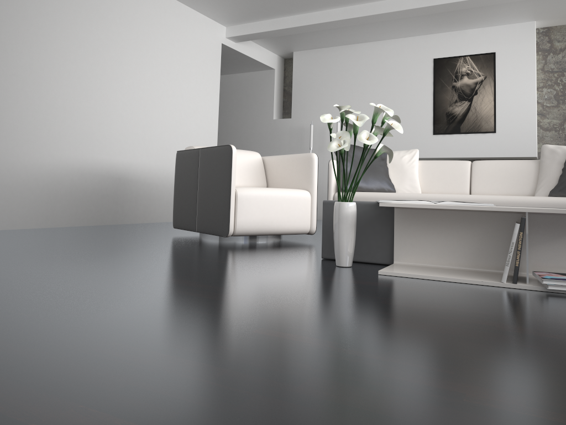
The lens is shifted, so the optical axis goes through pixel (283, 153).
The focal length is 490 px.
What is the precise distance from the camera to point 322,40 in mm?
6779

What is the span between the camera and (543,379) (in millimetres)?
935

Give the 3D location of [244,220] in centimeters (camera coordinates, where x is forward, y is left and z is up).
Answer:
(323, 25, -44)

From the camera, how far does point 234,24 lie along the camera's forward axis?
20.5 feet

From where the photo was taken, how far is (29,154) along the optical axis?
394cm

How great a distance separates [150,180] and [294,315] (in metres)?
4.03

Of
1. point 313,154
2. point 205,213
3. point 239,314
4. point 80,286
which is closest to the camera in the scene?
point 239,314

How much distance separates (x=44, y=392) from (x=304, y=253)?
210 centimetres

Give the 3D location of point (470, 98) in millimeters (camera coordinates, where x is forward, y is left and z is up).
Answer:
(6094, -2343, 698)

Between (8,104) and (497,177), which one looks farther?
(497,177)

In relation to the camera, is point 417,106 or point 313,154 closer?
point 313,154

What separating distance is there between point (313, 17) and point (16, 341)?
17.1 feet

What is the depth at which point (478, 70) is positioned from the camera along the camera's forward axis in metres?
6.07

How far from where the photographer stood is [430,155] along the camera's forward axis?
6268 mm

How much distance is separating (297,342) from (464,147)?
546cm

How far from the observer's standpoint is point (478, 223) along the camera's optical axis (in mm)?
2246

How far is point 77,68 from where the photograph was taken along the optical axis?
4.36m

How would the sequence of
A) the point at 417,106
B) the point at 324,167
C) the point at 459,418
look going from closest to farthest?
1. the point at 459,418
2. the point at 417,106
3. the point at 324,167

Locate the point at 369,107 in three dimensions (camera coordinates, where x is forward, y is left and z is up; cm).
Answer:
(672, -119, 64)

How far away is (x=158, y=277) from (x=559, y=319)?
138 centimetres

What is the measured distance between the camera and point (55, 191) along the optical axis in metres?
4.14

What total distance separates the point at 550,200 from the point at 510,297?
2.08m

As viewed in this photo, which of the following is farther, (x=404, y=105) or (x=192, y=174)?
(x=404, y=105)
